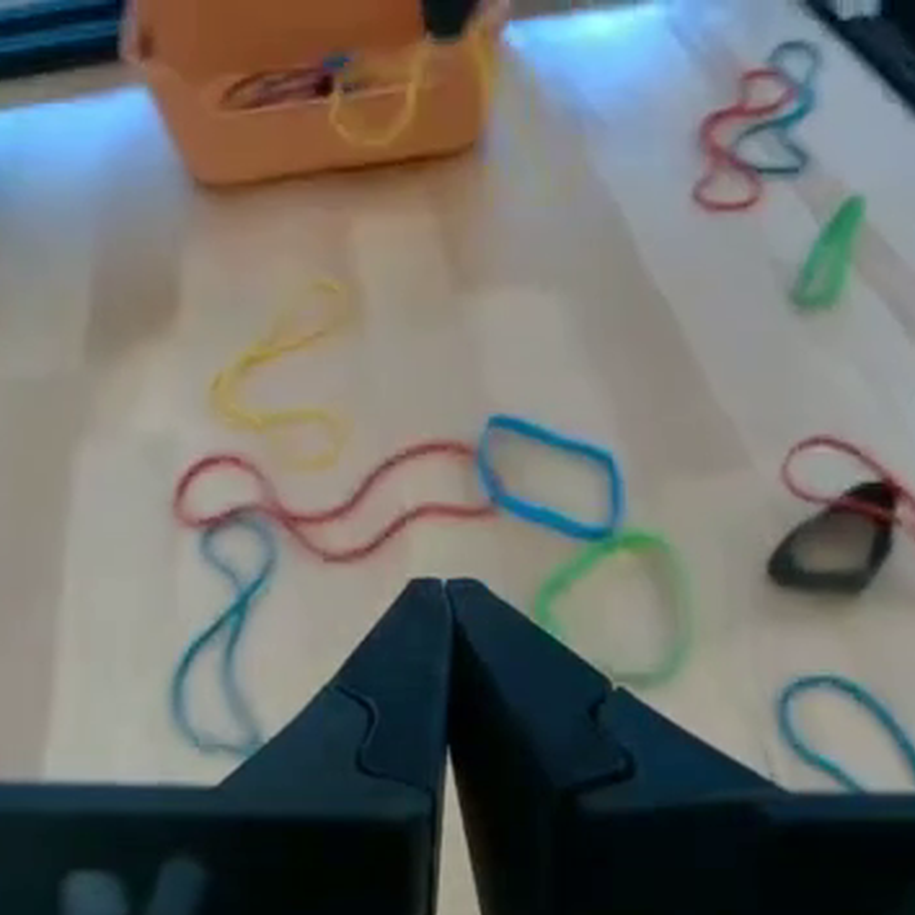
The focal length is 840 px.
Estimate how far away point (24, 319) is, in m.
0.434
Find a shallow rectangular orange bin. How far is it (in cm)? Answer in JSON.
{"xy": [200, 42], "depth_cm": 52.8}
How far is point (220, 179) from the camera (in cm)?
47.4
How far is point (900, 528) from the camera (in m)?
0.310
